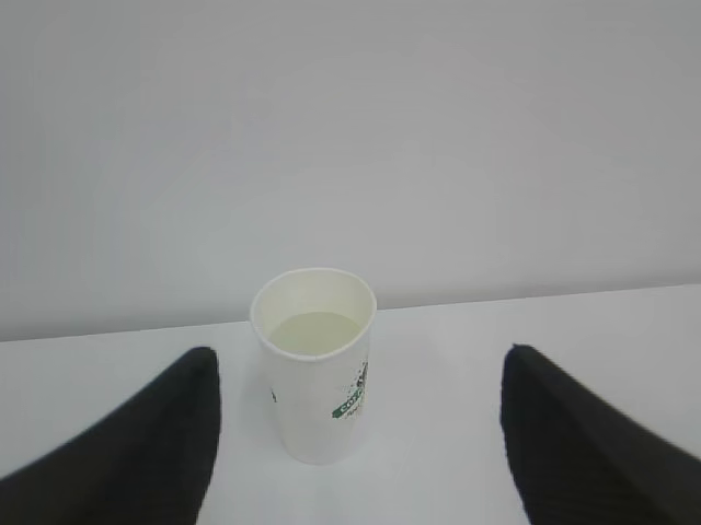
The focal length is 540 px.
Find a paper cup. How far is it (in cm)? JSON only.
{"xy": [315, 368], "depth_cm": 30.5}
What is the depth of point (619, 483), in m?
0.071
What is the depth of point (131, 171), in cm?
43.5
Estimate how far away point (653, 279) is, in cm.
56.5
